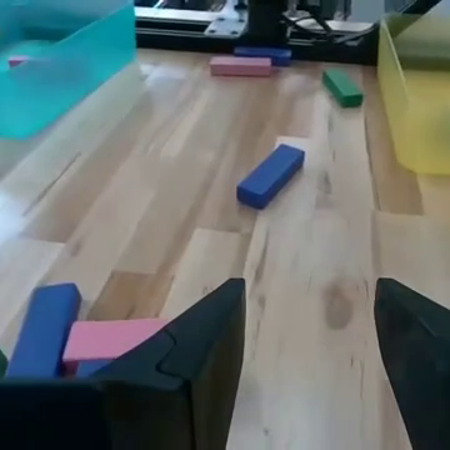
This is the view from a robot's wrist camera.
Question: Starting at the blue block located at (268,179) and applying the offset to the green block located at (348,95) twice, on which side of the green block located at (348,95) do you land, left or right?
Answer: right

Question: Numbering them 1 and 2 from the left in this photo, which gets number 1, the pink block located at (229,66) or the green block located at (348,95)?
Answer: the pink block

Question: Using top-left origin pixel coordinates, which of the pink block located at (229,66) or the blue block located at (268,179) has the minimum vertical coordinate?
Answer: the pink block

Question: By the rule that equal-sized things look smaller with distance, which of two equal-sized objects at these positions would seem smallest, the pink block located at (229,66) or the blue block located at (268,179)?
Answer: the pink block

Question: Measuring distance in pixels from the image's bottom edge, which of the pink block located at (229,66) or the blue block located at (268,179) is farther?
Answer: the pink block

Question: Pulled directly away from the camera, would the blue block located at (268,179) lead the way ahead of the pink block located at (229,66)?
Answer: no

